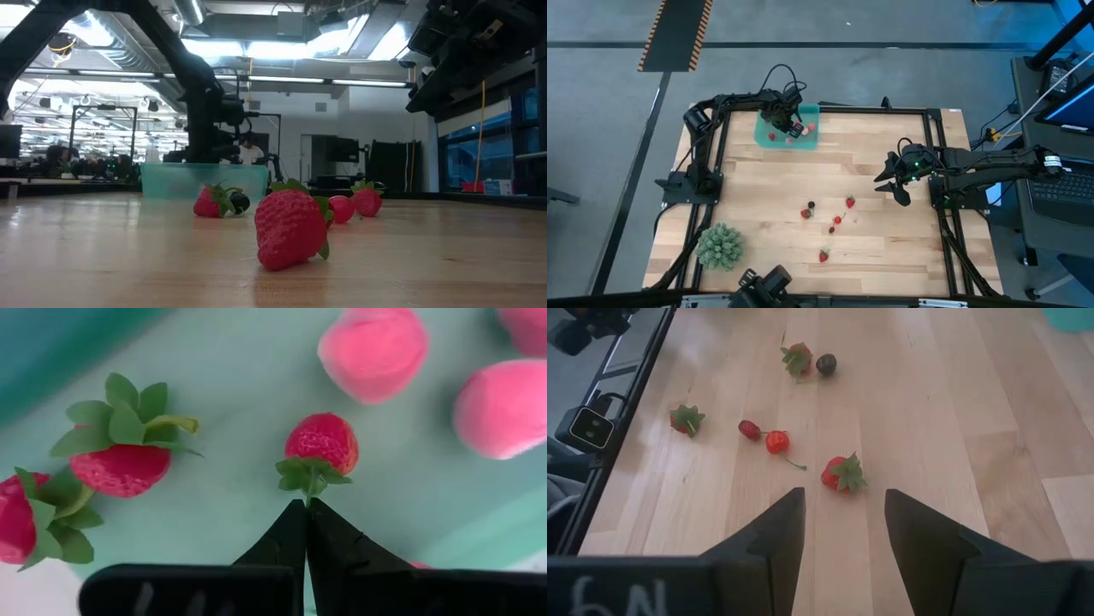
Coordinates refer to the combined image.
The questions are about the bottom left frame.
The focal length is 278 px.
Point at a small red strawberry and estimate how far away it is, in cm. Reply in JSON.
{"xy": [322, 442], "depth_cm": 9.9}
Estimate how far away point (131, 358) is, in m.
0.11
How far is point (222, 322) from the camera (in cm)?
10.5
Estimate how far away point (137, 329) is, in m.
0.10
